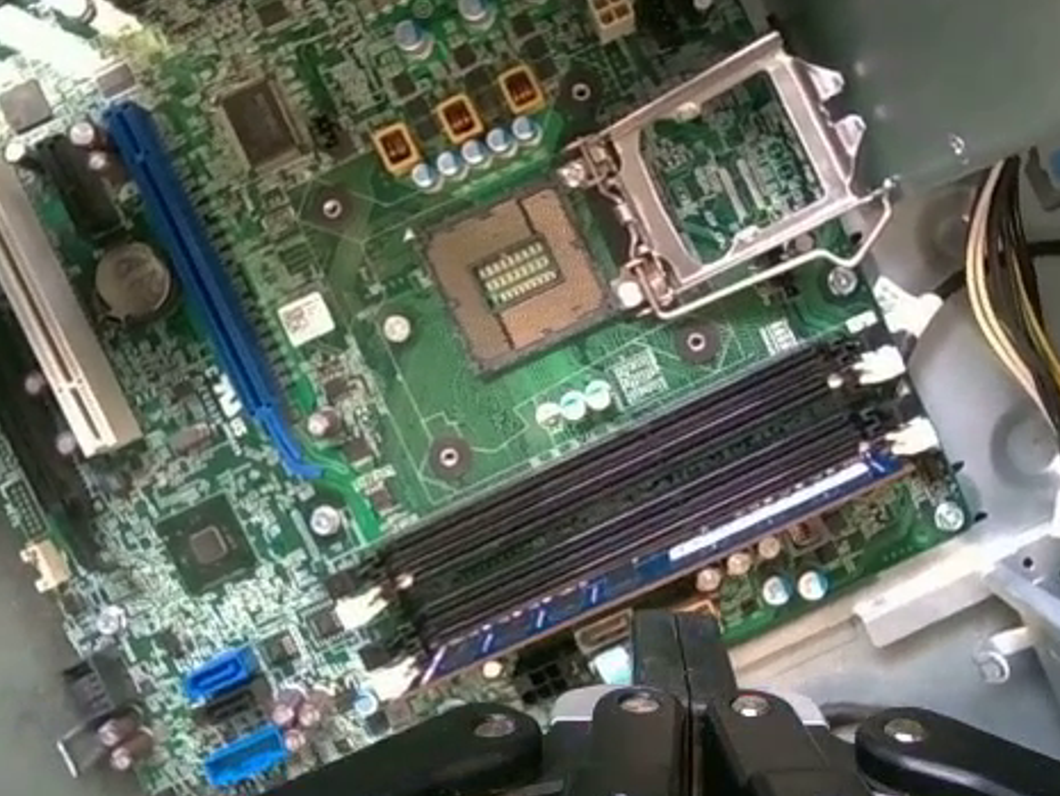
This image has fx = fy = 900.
I'd like to know the width of the empty processor socket. Give it in centimetres. Digits only.
4.0
What's the depth to the ram in centimetres? Digits only.
22.5
